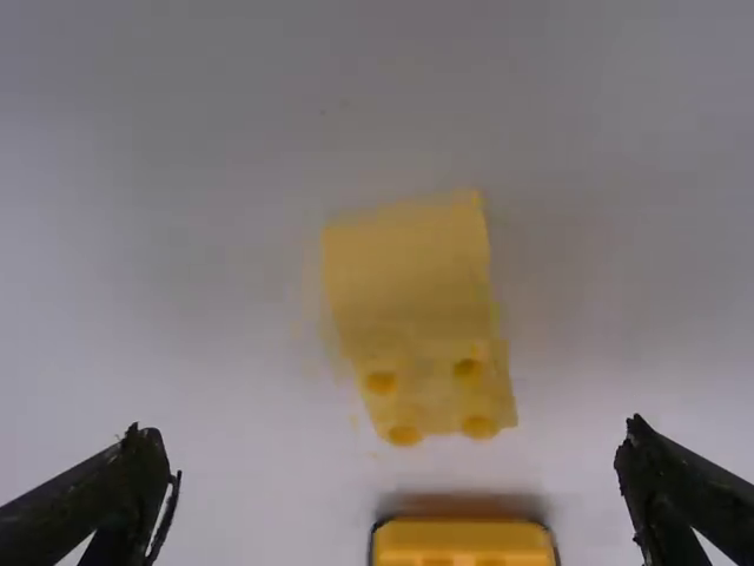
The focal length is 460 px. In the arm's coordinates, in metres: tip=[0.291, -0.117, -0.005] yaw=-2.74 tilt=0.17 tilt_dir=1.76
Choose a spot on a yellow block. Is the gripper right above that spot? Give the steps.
Yellow block: at (404, 541)
Going straight down, the gripper lands at: (392, 361)
Offset right in the picture ≈ 0.004 m
Offset up in the picture ≈ -0.060 m
Picture right, in the arm's axes = (cos(yaw), sin(yaw)) = (cos(-2.74), sin(-2.74)) = (-0.920, -0.391)
Picture up, in the arm's axes = (-sin(yaw), cos(yaw)) = (0.391, -0.920)
Move = offset right * picture right + offset up * picture up = 0.004 * (-0.920, -0.391) + (-0.060) * (0.391, -0.920) = (-0.027, 0.054) m
New position = tip + move = (0.291, -0.117) + (-0.027, 0.054) = (0.264, -0.063) m
Length of the move = sqrt((-0.027)^2 + 0.054^2) = 0.060 m
Lined up (within 0.02 m)? 0.060 >= 0.02, so no
